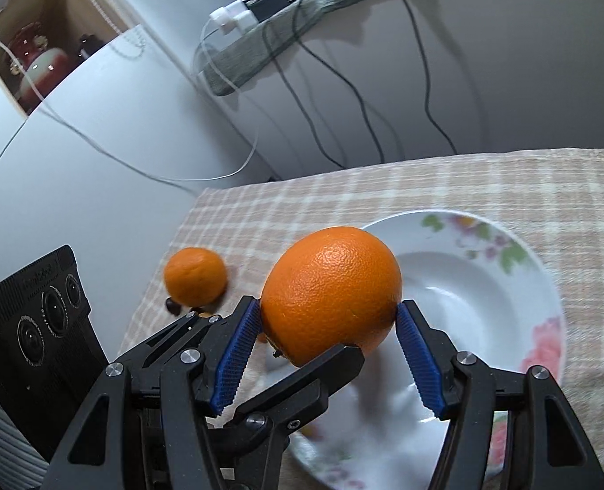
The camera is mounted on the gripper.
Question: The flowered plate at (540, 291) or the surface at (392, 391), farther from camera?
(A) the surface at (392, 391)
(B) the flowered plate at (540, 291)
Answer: (A) the surface at (392, 391)

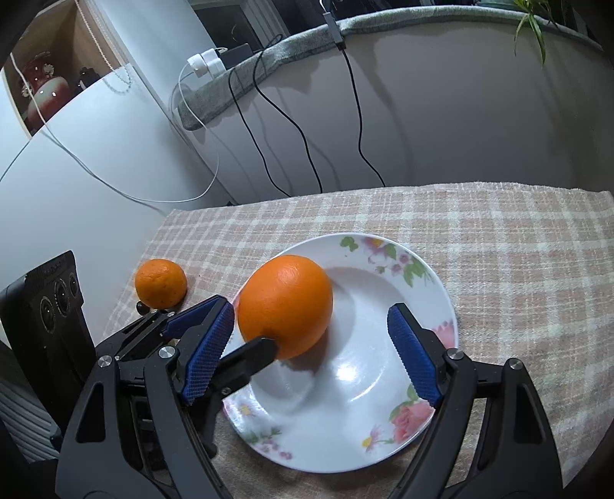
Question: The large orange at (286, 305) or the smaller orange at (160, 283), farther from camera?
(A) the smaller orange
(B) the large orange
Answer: (A) the smaller orange

